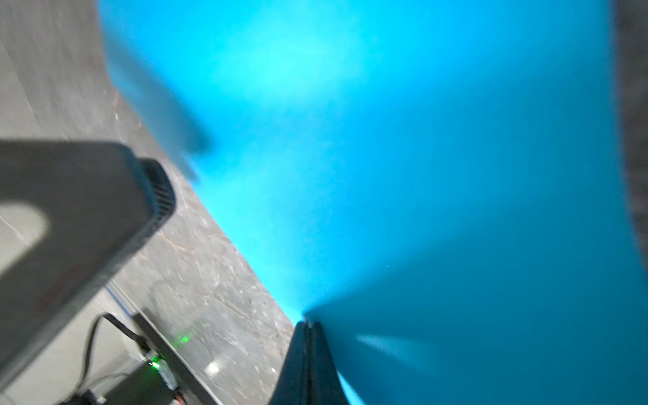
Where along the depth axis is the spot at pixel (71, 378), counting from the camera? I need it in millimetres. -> 477 mm
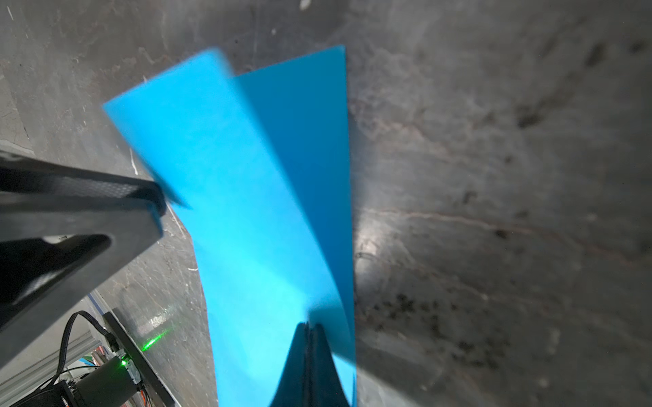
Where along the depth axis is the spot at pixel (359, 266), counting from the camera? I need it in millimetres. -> 74 mm
